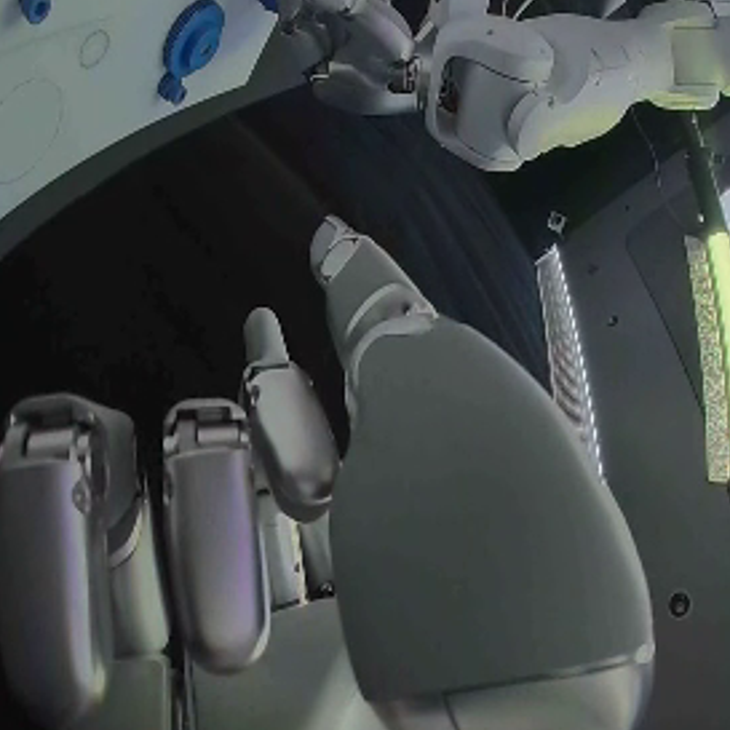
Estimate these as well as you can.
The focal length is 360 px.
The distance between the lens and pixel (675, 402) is 1.32 metres.
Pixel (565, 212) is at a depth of 2.62 metres.
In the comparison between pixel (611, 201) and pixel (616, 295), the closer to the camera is pixel (616, 295).
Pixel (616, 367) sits 1.70 metres from the camera.
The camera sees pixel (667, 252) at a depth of 1.73 metres.
